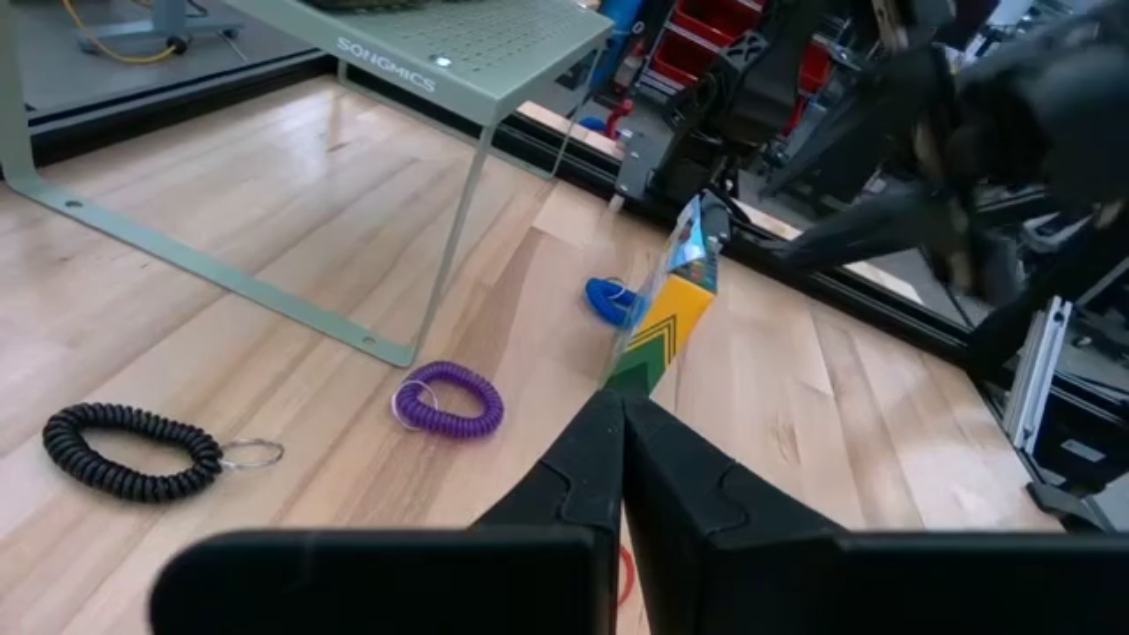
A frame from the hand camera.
### To pass between the purple coil at (441,422) and the black coil at (143,487) without going around either, which side of the black coil at (143,487) should the fingers skim past, left or right?
Right.

### Moving sideways at a steady speed, the black coil at (143,487) would exit the picture quickest by heading which way, right or left?
Left.

